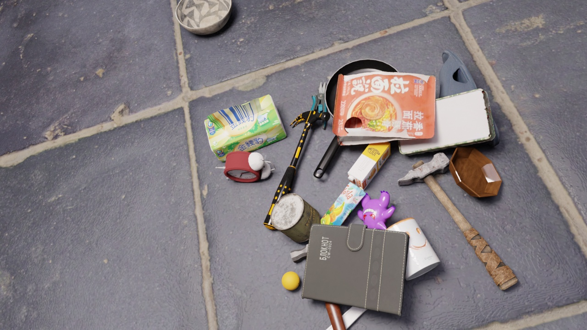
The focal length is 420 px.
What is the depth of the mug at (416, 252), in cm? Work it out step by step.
Edge pixels: (402, 219), (424, 274)
True size ~ 12.3 cm
Size in pixels = sqrt((424 - 402)**2 + (274 - 219)**2) = 59 px
Depth = focal length * true size / size in pixels = 420 * 12.3 / 59 = 87.6 cm
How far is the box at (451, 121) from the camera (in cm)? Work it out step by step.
Edge pixels: (399, 141), (493, 124)
True size ~ 21.8 cm
Size in pixels = sqrt((493 - 399)**2 + (141 - 124)**2) = 96 px
Depth = focal length * true size / size in pixels = 420 * 21.8 / 96 = 95.4 cm
